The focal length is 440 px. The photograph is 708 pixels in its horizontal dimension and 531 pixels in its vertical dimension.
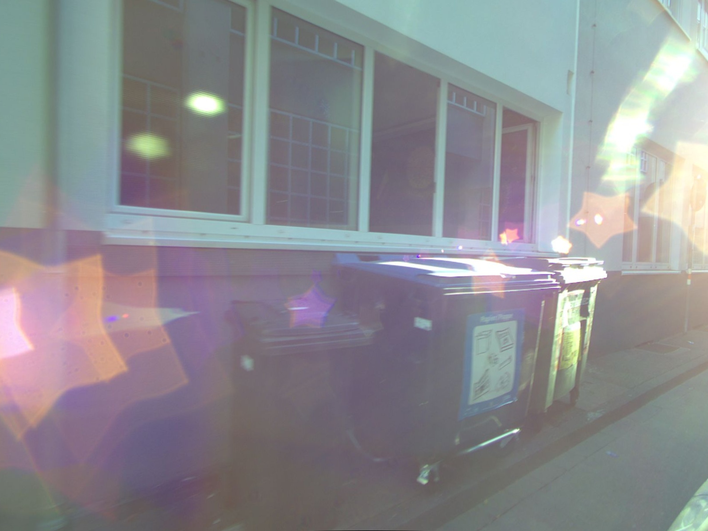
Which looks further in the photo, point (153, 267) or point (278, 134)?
point (278, 134)

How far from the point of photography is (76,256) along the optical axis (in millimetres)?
2116

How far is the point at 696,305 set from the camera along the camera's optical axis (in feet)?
28.3

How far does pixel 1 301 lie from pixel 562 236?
515cm

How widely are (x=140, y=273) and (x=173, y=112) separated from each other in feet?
3.19

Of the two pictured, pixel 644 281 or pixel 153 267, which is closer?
pixel 153 267

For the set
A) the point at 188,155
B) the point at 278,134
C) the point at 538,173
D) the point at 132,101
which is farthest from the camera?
the point at 538,173

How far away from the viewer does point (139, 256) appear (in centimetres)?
227

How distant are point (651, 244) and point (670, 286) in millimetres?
882

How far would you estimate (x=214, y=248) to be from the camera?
8.27 ft

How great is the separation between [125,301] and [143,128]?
3.09ft

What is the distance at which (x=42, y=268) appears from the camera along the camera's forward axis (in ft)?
6.63

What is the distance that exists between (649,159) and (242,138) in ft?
28.0

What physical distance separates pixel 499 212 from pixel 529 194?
0.91m

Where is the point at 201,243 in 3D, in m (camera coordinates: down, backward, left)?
(-0.12, -2.46, 0.84)

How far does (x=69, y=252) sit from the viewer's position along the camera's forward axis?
206 cm

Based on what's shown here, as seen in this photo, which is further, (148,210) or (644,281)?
(644,281)

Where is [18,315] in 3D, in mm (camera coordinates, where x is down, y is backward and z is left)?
(213, -2000, 1477)

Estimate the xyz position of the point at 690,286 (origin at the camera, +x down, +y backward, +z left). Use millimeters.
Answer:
(383, -8097, -6399)

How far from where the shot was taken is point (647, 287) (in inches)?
268

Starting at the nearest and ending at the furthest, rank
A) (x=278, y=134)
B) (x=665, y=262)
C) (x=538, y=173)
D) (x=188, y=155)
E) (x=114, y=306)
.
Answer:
(x=114, y=306) → (x=188, y=155) → (x=278, y=134) → (x=538, y=173) → (x=665, y=262)

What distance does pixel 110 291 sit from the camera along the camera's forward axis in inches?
87.8

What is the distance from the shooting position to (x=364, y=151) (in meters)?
3.55
